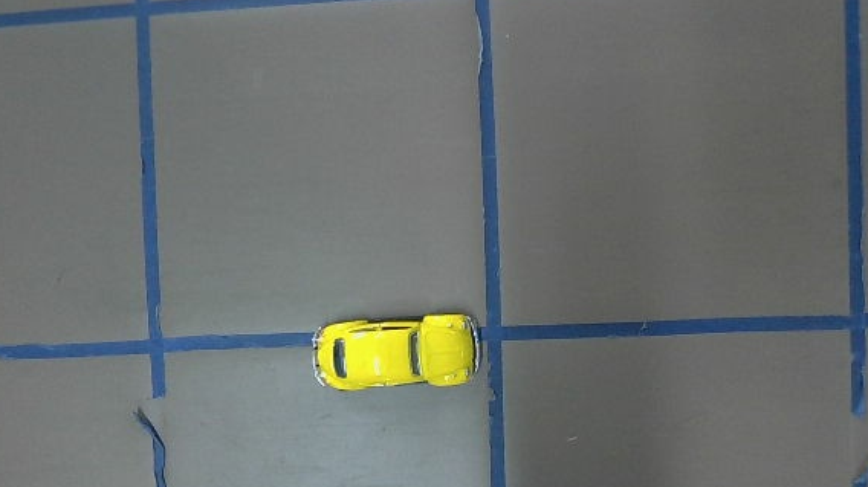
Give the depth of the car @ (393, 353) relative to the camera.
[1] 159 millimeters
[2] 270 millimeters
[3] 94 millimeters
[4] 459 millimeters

4

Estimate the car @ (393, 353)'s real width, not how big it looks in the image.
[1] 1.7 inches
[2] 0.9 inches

1

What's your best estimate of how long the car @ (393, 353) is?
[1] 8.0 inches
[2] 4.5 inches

2

